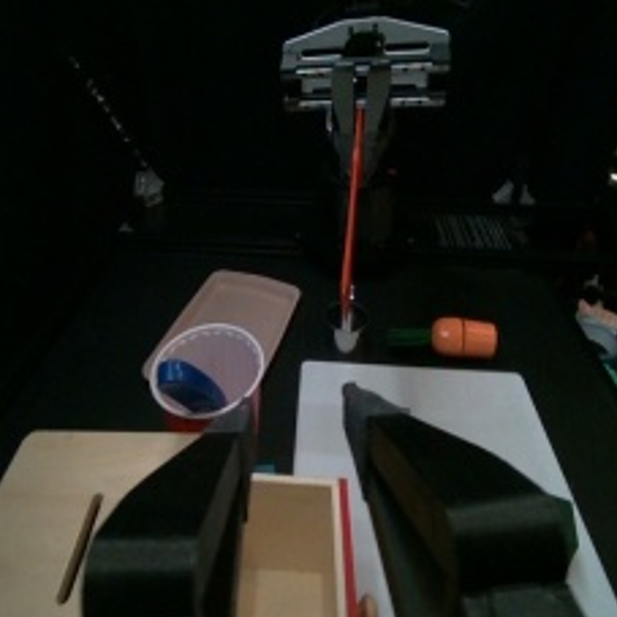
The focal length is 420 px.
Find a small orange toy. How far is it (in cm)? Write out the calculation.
Location: (460, 335)
Edge pixels: (430, 337), (496, 337)
Span in pixels = 496 - 430 = 66 px
Physical span ≈ 8.0 cm
Depth = focal length · physical span / span in pixels = 420 · 8.0 / 66 = 50.9 cm
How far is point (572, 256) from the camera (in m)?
0.690
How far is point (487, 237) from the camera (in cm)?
79.6
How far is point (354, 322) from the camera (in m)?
0.556
